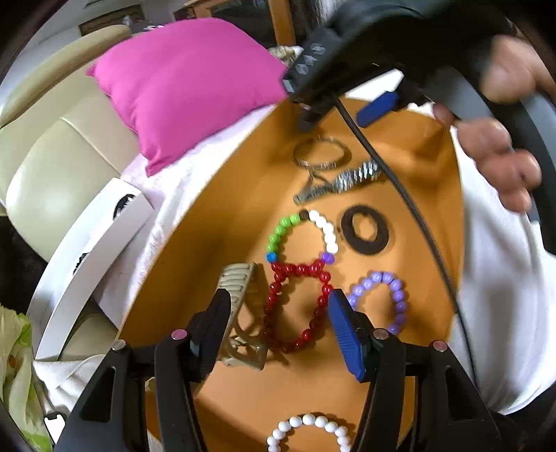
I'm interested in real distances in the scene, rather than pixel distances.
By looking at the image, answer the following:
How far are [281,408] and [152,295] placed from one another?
133 millimetres

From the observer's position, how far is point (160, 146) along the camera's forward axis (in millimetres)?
287

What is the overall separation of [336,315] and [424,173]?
0.675ft

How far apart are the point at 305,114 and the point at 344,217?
0.304 feet

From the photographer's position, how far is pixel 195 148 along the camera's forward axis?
0.33 meters

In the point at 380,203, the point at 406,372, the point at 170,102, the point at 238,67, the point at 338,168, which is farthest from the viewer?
the point at 238,67

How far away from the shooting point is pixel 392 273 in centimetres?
15.4

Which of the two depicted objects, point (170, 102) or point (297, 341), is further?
point (170, 102)

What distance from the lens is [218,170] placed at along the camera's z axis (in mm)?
175

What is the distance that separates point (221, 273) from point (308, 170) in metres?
0.14

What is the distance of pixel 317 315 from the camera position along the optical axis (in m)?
0.15

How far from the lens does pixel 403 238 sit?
166 millimetres

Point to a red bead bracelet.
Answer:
[299, 306]

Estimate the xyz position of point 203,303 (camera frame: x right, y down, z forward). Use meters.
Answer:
(-0.067, 0.058, 0.178)

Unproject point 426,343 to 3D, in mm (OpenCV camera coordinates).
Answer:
(98, 69, 103)

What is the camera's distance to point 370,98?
347 mm

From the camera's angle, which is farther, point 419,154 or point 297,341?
point 419,154

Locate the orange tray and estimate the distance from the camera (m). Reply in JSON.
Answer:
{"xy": [215, 209], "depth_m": 0.186}

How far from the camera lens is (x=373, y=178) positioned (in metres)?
0.19
